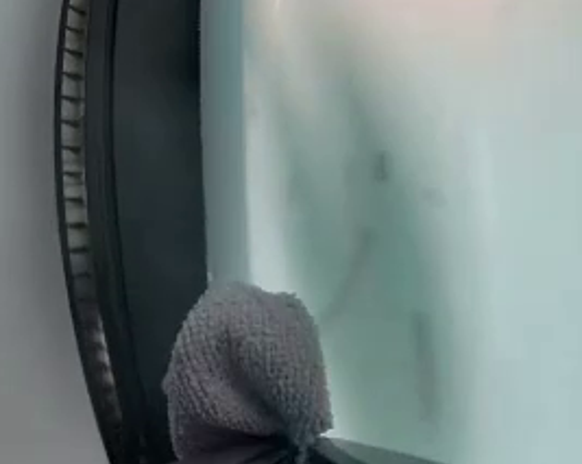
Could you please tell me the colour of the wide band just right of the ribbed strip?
The wide band is black.
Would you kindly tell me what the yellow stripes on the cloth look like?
No stripes; it's plain grey.
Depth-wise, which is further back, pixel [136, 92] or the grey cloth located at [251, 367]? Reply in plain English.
That's pixel [136, 92].
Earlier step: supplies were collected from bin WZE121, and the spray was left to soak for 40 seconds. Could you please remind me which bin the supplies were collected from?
The supplies were collected from bin WZE121.
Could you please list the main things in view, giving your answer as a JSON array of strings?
["bunched textured cloth", "pale smooth surface with faint smudges", "dark band along the left", "curved ribbed strip"]
